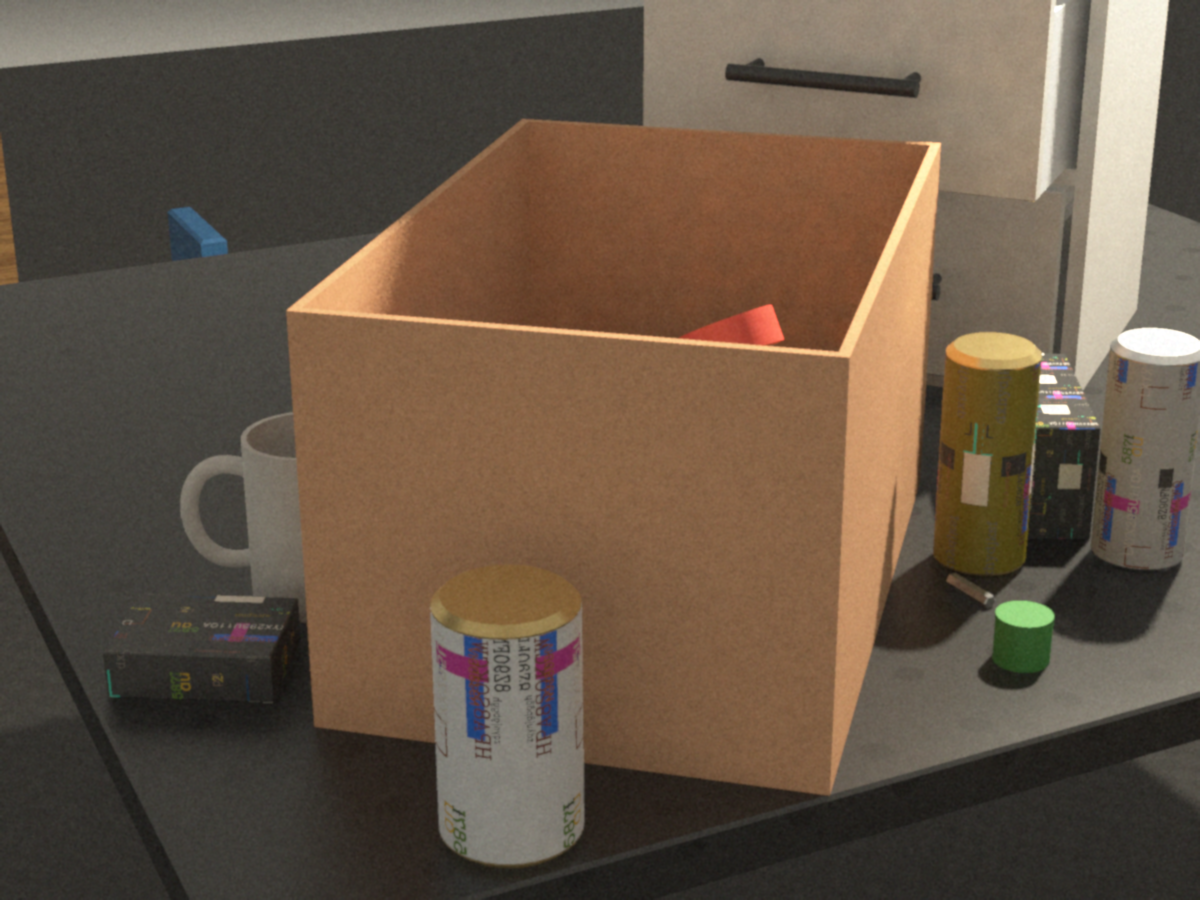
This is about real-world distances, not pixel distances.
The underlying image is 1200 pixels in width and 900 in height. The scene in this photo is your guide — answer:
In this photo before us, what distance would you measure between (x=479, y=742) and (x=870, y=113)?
0.59 metres

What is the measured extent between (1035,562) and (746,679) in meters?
0.31

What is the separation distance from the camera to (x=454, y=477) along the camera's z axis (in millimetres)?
949

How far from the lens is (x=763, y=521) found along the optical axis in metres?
0.92

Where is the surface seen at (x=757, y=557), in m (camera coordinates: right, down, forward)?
(0.071, 0.049, 0.925)

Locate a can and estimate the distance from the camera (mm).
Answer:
(508, 714), 874 mm

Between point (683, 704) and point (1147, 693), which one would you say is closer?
point (683, 704)

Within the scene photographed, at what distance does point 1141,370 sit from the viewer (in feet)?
3.71

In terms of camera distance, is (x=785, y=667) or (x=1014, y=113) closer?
(x=785, y=667)

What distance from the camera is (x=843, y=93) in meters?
1.31

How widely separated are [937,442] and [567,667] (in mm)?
545

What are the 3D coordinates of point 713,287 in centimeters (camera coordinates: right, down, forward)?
(7.1, -10.2, 128.2)

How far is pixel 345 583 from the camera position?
0.99 meters

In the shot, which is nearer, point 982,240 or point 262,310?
point 982,240

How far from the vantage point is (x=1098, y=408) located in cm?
141.6

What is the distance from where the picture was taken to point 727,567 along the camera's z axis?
3.055ft

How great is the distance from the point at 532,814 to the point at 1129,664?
14.27 inches

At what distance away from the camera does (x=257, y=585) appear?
113.6cm
